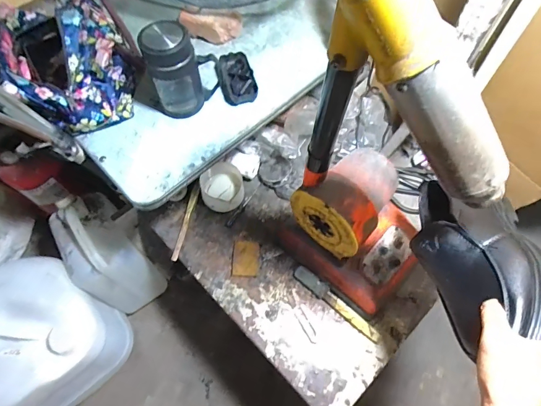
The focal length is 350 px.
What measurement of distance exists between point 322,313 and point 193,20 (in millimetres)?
603

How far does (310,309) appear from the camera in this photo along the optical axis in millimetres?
653

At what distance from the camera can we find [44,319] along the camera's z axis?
28.89 inches

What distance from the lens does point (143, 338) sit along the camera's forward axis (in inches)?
38.80

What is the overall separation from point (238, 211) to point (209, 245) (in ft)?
0.296

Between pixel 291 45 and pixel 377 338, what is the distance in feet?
1.892

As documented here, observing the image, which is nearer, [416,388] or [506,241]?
[506,241]

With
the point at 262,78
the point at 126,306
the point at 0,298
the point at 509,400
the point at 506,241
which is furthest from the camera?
the point at 126,306

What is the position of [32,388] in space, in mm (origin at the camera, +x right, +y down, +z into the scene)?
(-456, 355, 674)

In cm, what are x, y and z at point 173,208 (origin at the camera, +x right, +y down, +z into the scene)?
(-20.9, 1.1, 75.5)

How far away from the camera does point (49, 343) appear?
0.716 metres

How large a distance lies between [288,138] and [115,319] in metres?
0.594

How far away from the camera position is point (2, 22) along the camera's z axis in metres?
0.562

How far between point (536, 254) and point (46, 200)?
3.247 ft

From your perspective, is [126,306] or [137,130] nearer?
[137,130]

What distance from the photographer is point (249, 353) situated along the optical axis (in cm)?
95.6

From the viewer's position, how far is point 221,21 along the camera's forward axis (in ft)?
2.239

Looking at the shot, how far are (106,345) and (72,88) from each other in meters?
0.546

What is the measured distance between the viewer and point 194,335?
990 millimetres

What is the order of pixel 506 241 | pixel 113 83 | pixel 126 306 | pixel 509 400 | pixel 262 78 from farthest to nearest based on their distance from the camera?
pixel 126 306
pixel 262 78
pixel 113 83
pixel 506 241
pixel 509 400

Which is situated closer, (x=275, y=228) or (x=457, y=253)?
(x=457, y=253)

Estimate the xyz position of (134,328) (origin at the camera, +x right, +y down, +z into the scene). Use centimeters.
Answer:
(-38.2, 35.0, 98.3)

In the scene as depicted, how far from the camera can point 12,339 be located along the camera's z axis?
71.7 centimetres
